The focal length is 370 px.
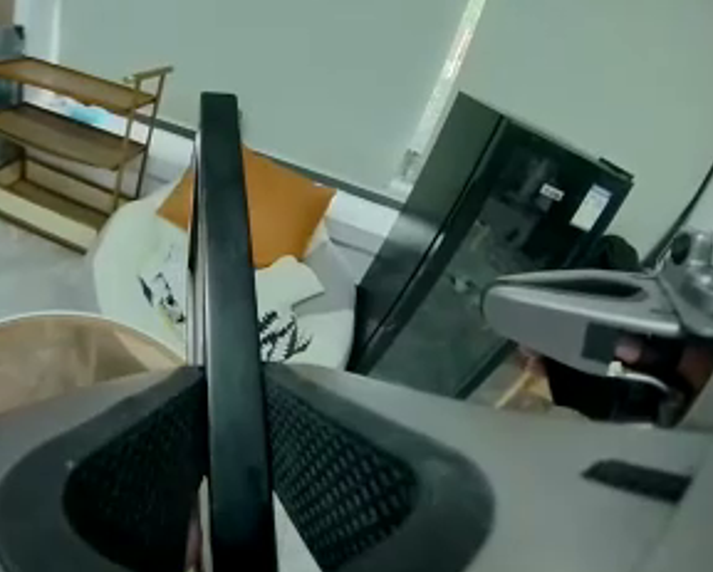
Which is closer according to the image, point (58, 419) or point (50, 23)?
point (58, 419)

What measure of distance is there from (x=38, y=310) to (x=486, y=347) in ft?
4.589

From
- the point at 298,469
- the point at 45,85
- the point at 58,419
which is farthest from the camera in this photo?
the point at 45,85

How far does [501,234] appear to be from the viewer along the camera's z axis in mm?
923

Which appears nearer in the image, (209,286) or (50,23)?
(209,286)

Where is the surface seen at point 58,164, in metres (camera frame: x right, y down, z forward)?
(-1.293, -0.491, 1.237)

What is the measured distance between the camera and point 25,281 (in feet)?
3.242

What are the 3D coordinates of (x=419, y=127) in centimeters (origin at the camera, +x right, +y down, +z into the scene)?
(29.0, -64.1, 152.9)

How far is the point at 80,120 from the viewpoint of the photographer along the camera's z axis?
1112 mm

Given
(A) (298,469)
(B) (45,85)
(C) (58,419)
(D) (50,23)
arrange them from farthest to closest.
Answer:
(D) (50,23)
(B) (45,85)
(A) (298,469)
(C) (58,419)

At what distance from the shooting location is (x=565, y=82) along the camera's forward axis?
146.1 cm

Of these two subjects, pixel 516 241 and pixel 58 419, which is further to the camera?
pixel 516 241

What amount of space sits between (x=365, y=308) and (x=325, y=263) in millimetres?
202

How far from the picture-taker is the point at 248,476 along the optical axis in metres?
0.097

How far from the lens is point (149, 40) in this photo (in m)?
1.149

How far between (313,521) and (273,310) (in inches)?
46.35

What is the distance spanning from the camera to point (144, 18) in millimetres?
1087

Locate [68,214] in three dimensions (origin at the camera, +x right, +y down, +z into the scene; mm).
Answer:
(-1079, -230, 1126)

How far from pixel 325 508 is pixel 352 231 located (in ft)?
4.938

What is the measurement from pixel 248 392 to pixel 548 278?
7.98 inches

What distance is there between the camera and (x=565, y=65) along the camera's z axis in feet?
4.643

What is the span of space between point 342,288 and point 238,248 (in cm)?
120.5

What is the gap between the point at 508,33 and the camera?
1.315 m
